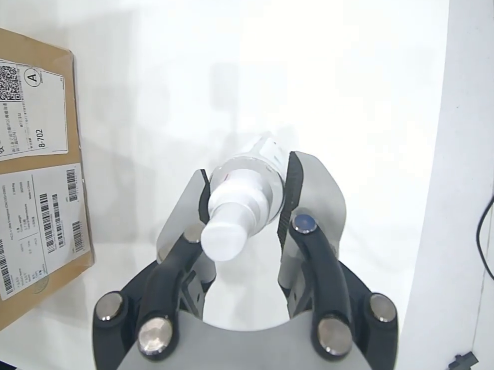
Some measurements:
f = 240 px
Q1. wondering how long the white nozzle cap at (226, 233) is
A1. About 2.0 cm.

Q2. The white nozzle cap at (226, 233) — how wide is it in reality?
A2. About 1.3 cm.

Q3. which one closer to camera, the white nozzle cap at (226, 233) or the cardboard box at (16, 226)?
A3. The white nozzle cap.

